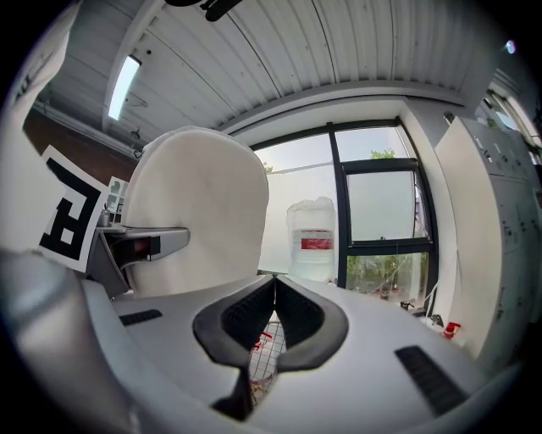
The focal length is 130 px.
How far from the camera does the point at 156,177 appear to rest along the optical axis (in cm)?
11.8

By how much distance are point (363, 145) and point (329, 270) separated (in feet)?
4.71

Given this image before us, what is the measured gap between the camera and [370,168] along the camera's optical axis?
40.79 inches

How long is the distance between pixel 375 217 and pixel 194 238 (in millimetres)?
1344

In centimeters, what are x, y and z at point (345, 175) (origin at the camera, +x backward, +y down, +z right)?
(-112.8, -37.7, 71.6)

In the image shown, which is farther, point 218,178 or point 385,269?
point 385,269

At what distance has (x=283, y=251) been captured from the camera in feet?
4.36

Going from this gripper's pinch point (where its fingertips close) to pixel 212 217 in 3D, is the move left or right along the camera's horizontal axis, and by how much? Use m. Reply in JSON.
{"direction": "left", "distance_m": 0.087}

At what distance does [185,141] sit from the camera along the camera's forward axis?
0.427 ft

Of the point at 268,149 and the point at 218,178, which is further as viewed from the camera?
the point at 268,149

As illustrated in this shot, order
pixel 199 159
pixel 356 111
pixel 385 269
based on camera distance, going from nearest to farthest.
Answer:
pixel 199 159
pixel 385 269
pixel 356 111

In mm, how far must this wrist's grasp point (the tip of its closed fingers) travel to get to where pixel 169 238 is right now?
119

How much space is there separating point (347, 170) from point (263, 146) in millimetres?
1272

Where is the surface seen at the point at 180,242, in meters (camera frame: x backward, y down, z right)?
(-0.144, 0.037, -0.120)

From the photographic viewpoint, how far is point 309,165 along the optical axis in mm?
1412

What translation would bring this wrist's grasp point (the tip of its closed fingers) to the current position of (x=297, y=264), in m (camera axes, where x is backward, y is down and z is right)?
(-0.506, 0.198, 0.135)

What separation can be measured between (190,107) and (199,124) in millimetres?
367

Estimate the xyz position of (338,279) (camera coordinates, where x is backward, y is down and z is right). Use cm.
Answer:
(-96.5, 56.5, 57.3)

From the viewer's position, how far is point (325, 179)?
1.29m

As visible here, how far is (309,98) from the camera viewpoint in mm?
1136

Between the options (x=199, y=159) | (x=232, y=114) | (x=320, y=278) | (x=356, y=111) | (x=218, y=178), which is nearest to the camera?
(x=199, y=159)

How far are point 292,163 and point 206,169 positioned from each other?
4.980ft

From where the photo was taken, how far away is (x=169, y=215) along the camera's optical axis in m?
0.14

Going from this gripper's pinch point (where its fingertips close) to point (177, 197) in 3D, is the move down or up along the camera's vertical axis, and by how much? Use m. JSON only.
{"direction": "up", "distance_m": 0.074}

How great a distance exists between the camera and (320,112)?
3.952 ft

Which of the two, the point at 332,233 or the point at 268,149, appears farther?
the point at 268,149

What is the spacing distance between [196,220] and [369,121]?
1.98 meters
